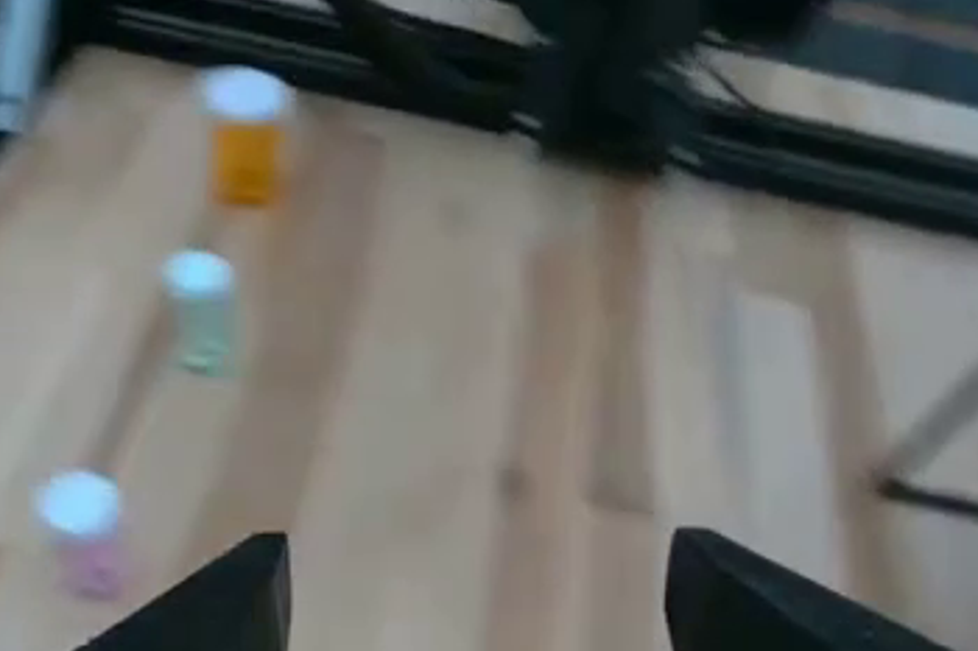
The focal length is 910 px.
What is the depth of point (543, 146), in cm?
60.9
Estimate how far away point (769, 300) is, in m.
0.56
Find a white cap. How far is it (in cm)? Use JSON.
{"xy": [79, 498], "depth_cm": 33.8}
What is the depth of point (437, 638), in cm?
39.0
